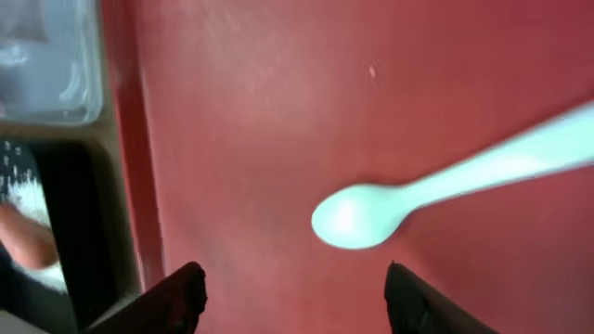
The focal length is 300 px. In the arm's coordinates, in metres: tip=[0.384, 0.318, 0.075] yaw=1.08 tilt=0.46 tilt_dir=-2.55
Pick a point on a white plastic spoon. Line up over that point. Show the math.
White plastic spoon: pixel (357, 218)
Where the gripper would land: (349, 204)
Offset right in the picture ≈ 0.005 m
Offset up in the picture ≈ -0.007 m
Picture right, in the arm's axes = (cos(yaw), sin(yaw)) = (cos(1.08), sin(1.08)) = (0.471, 0.882)
Picture up, in the arm's axes = (-sin(yaw), cos(yaw)) = (-0.882, 0.471)
Move = offset right × picture right + offset up × picture up = 0.005 × (0.471, 0.882) + (-0.007) × (-0.882, 0.471) = (0.009, 0.001) m
Target = tip + move = (0.384, 0.318) + (0.009, 0.001) = (0.393, 0.319) m
Distance to move = √(0.009² + 0.001²) = 0.009 m
Lined up before the move (within 0.02 m)? 0.009 < 0.02, so yes
